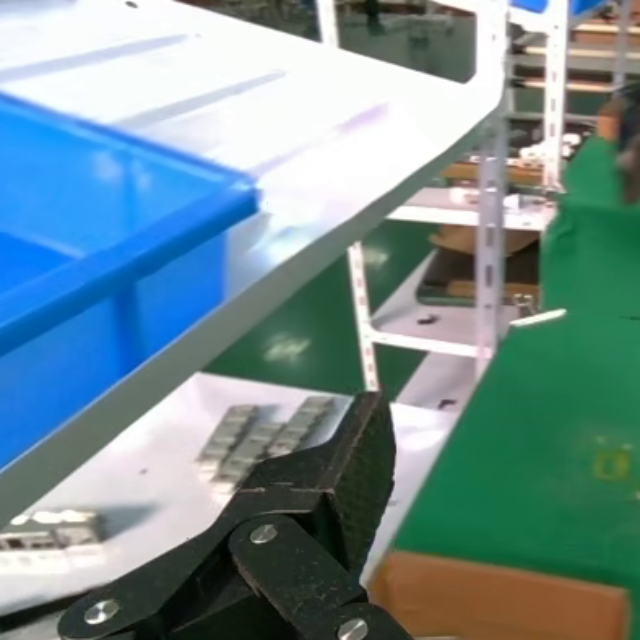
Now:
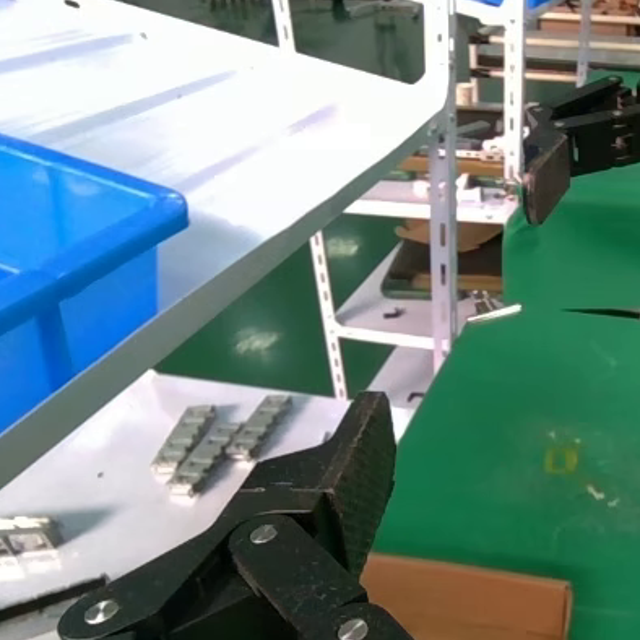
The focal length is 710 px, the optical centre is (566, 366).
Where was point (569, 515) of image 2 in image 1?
[620, 522]
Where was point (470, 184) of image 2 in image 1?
[508, 191]
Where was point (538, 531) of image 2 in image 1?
[588, 537]
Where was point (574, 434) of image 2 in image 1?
[623, 440]
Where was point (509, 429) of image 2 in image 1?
[556, 433]
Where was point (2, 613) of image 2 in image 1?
[49, 605]
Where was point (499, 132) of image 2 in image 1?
[537, 140]
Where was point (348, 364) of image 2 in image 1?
[381, 369]
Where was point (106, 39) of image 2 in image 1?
[162, 39]
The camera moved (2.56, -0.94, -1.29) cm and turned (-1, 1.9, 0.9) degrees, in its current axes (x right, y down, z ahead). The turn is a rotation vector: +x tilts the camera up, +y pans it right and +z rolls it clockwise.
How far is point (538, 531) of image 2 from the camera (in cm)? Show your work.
In image 1: (588, 537)
Lens distortion: small
Without the rotation = (588, 537) rotated by (1, -1.9, -0.9) degrees = (567, 524)
Disparity in x = 567 - 538 = 29 px
Pixels from centre = 567 - 566 = 1 px
Depth = (focal length * move right - pixels from centre * move ahead) / disparity = (710 * 2.56 - 1 * (-1.29)) / 29 = (1817.6 - (-1.29)) / 29 = 1818.89 / 29 = 62.7 cm
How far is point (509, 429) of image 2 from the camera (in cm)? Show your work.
In image 1: (556, 433)
Lens distortion: small
Without the rotation = (556, 433) rotated by (1, -1.9, -0.9) degrees = (533, 421)
Disparity in x = 533 - 509 = 24 px
Pixels from centre = 533 - 566 = -33 px
Depth = (focal length * move right - pixels from centre * move ahead) / disparity = (710 * 2.56 - (-33) * (-1.29)) / 24 = (1817.6 - 42.57) / 24 = 1775.03 / 24 = 74.0 cm
